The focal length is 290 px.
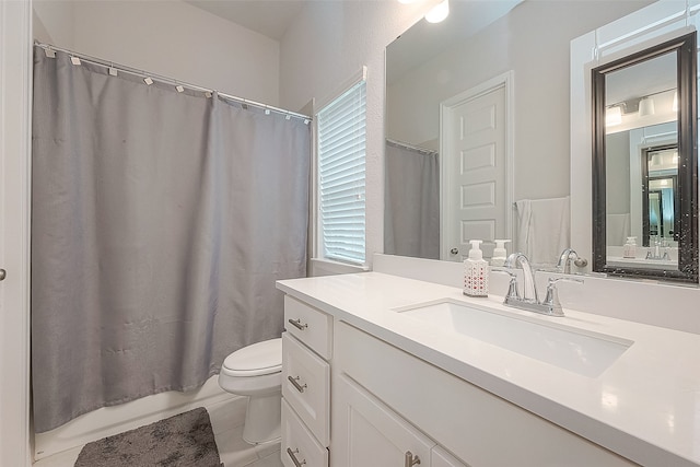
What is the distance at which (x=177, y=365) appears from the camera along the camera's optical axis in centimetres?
161

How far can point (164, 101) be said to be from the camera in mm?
1562

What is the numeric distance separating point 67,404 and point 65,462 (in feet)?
0.77

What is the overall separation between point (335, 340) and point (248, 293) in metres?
1.15

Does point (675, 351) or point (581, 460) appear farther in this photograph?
point (675, 351)

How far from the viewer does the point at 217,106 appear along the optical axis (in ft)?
5.57

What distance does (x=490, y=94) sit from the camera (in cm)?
100

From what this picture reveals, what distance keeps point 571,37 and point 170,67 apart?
2484mm

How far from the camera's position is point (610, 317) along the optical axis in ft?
2.35

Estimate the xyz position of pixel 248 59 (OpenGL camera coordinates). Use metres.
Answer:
(-0.87, 1.49, -2.46)

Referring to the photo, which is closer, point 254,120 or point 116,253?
point 116,253

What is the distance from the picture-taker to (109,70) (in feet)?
4.59

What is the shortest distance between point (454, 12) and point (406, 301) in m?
1.12

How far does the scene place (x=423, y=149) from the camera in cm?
126

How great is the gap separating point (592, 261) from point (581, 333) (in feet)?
0.79

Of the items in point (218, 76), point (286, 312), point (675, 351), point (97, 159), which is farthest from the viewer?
point (218, 76)

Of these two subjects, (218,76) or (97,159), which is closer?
(97,159)

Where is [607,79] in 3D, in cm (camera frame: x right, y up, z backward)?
(67, 40, -75)

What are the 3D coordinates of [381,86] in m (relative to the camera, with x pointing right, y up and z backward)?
(0.16, 0.73, -1.43)

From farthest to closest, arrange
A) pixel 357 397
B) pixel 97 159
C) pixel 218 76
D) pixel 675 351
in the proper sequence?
pixel 218 76 → pixel 97 159 → pixel 357 397 → pixel 675 351

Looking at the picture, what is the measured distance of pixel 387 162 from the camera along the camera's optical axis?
142cm

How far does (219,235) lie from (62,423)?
107 centimetres

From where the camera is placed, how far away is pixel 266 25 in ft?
7.83
